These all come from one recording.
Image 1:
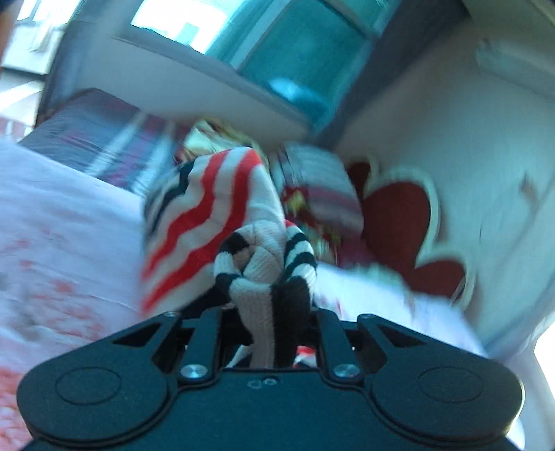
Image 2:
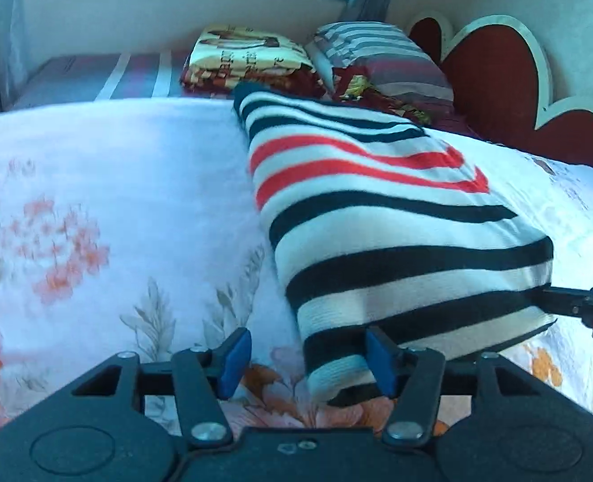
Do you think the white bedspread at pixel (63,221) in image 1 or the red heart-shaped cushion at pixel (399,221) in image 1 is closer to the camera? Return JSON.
{"answer": "white bedspread"}

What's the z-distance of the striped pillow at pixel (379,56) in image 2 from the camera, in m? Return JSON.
{"answer_m": 1.16}

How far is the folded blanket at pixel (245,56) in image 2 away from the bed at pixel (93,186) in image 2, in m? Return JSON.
{"answer_m": 1.00}

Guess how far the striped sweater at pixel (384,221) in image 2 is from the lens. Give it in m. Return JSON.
{"answer_m": 0.18}

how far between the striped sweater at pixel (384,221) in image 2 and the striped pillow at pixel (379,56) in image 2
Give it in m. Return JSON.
{"answer_m": 1.26}

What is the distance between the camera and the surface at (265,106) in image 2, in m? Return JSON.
{"answer_m": 0.27}

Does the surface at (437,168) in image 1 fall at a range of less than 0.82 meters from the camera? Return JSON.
{"answer": false}

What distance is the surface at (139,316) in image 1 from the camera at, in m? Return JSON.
{"answer_m": 0.23}

